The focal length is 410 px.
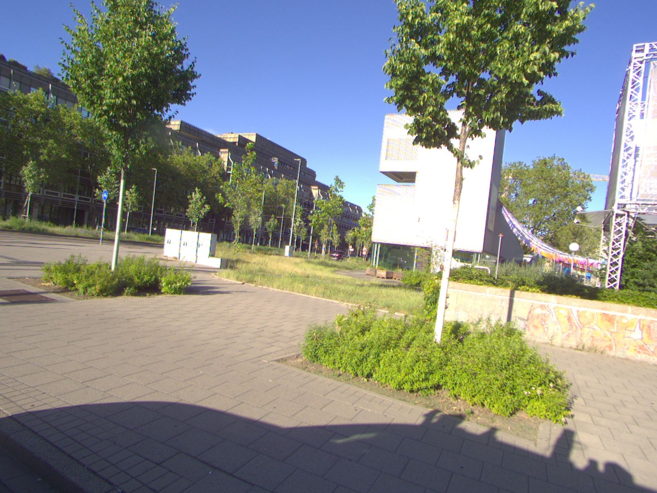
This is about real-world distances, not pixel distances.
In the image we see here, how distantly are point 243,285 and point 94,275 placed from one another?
4406 mm

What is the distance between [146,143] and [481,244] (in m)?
27.3

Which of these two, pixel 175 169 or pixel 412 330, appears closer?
pixel 412 330

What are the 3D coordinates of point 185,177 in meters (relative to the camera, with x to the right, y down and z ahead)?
(-25.94, -12.06, 74.52)

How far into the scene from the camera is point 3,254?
13474 mm

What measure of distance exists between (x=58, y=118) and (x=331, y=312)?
60.7m

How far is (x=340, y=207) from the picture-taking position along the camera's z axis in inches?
1495

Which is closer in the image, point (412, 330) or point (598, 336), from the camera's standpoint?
point (412, 330)

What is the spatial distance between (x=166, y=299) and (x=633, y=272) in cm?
1469

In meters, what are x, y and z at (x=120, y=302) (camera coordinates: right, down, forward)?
(-3.67, 0.96, 7.19)

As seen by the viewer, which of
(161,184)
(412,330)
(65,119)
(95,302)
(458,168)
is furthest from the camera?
(161,184)

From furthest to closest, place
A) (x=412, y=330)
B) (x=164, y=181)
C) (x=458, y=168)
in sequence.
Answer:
(x=164, y=181) → (x=412, y=330) → (x=458, y=168)

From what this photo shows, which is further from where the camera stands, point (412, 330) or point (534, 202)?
point (534, 202)

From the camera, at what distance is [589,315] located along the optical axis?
24.7ft

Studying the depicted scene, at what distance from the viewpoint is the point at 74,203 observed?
65728mm

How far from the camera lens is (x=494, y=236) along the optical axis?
116 ft

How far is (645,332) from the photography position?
23.3 ft

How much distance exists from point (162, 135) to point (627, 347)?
33.4 ft

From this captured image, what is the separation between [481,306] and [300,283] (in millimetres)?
5419

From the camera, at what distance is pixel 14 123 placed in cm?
5113

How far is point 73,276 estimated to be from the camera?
7.71m

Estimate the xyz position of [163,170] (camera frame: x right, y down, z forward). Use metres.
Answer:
(-29.02, -12.85, 72.17)

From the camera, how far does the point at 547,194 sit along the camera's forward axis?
64717 millimetres
